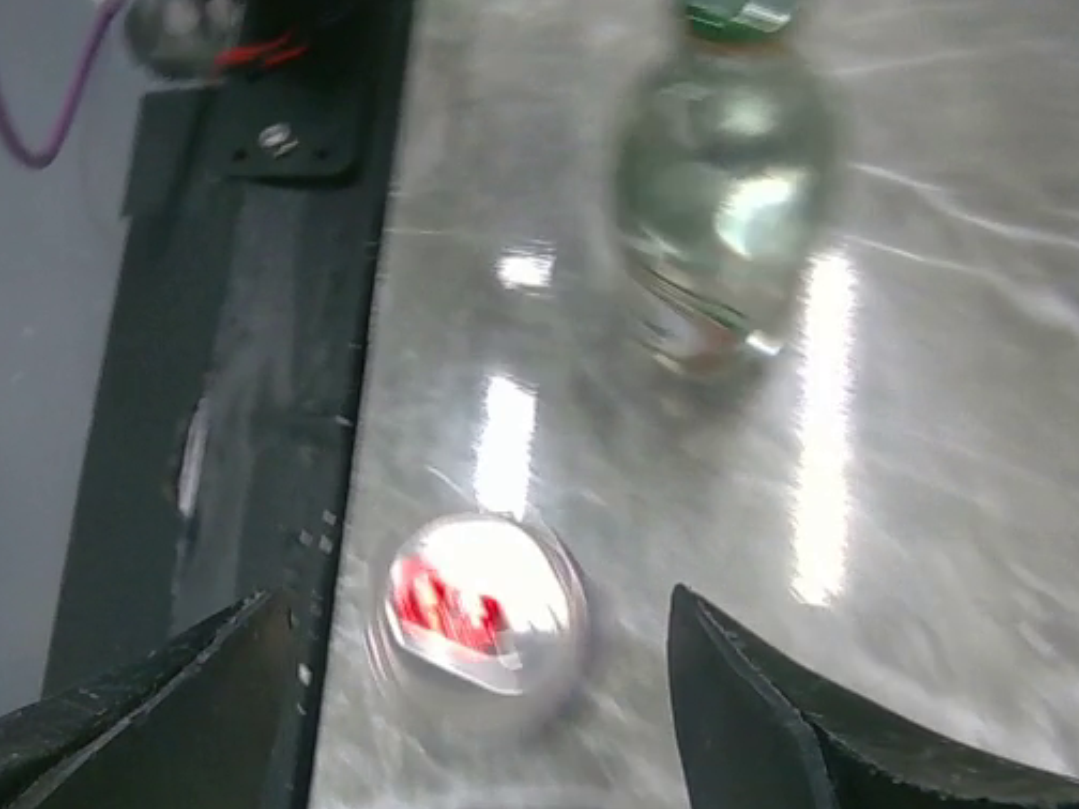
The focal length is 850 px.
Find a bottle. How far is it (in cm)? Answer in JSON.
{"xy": [728, 135], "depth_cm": 19.4}
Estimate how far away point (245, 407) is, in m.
0.36
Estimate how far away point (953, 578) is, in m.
0.30
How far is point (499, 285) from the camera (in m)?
0.35
